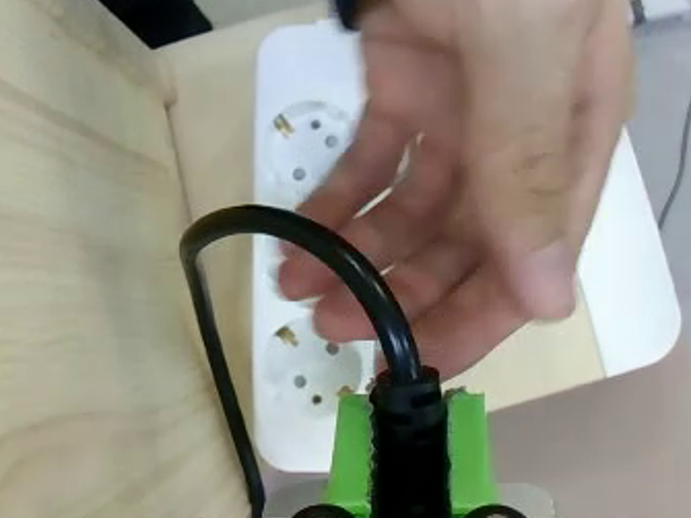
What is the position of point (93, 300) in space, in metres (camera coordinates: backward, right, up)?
(-0.205, -0.072, -0.012)

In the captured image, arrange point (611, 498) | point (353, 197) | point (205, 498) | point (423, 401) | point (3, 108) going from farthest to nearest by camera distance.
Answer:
point (611, 498)
point (205, 498)
point (353, 197)
point (3, 108)
point (423, 401)

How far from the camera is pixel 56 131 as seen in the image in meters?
0.204

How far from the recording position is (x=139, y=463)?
0.678 ft

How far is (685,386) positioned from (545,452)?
0.082 metres

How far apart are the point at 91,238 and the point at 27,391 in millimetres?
69

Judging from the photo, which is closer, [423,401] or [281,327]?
[423,401]

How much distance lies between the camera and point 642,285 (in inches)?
12.19

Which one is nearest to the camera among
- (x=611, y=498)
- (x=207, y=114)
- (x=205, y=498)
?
(x=205, y=498)

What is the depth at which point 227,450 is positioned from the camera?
30.2 centimetres

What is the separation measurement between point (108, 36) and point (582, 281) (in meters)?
0.218

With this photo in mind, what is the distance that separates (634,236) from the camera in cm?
31.1

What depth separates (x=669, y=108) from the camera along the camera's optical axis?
4.209 feet

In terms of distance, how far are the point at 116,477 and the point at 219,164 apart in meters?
0.176

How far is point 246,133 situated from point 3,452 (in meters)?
0.218

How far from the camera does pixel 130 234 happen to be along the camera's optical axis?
0.821 ft

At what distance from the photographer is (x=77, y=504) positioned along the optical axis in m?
0.162

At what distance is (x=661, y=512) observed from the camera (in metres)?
0.356

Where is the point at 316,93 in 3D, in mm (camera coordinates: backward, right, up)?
(-290, -12, 65)

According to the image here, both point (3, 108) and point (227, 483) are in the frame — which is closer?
point (3, 108)

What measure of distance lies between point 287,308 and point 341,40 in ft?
0.355

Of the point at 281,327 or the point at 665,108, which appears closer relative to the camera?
the point at 281,327

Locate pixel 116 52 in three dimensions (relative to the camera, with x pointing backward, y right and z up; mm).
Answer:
(-264, -86, 76)
